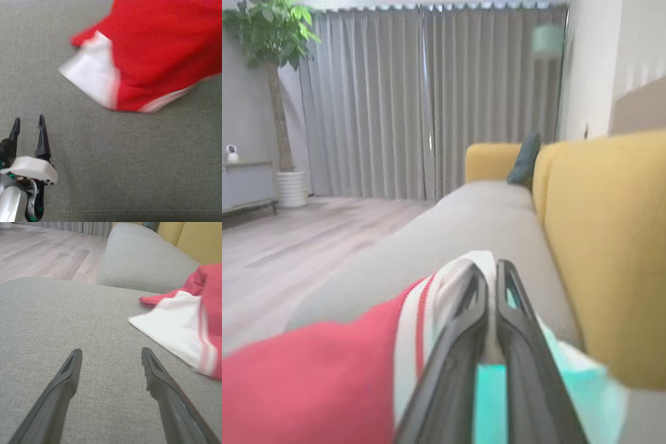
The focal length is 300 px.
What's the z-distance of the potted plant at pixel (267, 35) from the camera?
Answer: 2.96 metres
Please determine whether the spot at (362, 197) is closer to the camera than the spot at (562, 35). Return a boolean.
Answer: false
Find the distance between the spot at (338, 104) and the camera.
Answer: 3.81 metres
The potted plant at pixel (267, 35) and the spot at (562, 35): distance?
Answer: 2.61 metres
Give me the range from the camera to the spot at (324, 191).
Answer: 4.10 metres
